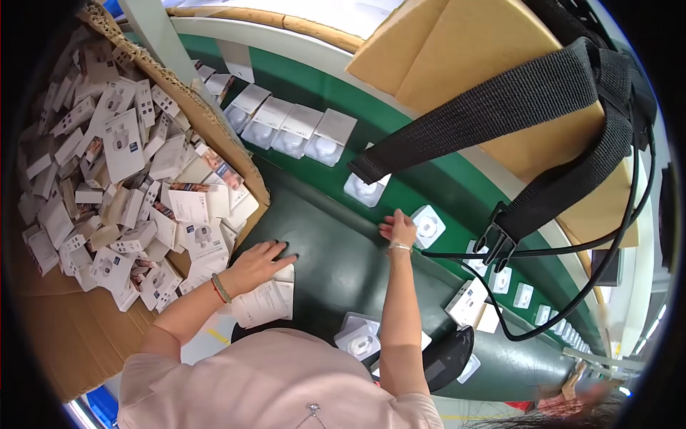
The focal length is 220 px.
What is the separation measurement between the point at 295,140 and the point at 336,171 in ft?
0.454

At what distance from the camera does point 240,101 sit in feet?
1.728

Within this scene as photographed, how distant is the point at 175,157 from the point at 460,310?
0.804 meters

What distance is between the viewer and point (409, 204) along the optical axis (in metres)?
0.557

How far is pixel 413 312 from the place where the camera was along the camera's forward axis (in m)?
0.361

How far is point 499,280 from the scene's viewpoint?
1.791 feet

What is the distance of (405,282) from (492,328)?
44.6cm

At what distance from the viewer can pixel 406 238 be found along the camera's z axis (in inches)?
17.37

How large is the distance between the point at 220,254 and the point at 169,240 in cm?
16.5

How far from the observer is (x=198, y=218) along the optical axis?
406 millimetres

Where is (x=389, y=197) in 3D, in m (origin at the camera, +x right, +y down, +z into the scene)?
(0.121, -0.049, 0.548)

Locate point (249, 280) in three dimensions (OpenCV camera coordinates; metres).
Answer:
(-0.167, 0.116, 0.361)

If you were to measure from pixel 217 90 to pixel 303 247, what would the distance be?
545 mm

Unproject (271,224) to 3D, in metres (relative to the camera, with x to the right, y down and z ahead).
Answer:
(-0.173, 0.018, 0.526)

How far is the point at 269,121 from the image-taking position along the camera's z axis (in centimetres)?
53.0

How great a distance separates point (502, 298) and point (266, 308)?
2.408ft

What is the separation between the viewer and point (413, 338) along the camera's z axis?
0.328m

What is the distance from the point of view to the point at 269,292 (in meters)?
0.440
